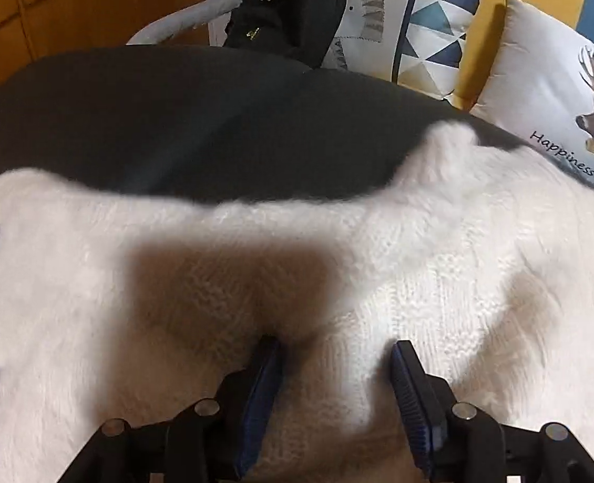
If you measured from the camera, would the surface at 447,82 or the surface at 199,69 be closer?
Pretty sure it's the surface at 199,69.

If you measured from the camera, would the surface at 334,430 or the surface at 126,291 be closer?
Pretty sure it's the surface at 334,430.

If you measured from the camera, would the surface at 390,386 or the surface at 232,143 be closer?
Pretty sure it's the surface at 390,386.

What's the straight distance from the surface at 232,143 over to the surface at 126,291?
Estimated: 13.2 centimeters.

What is the depth value of the surface at 355,400?
9.5 centimeters.

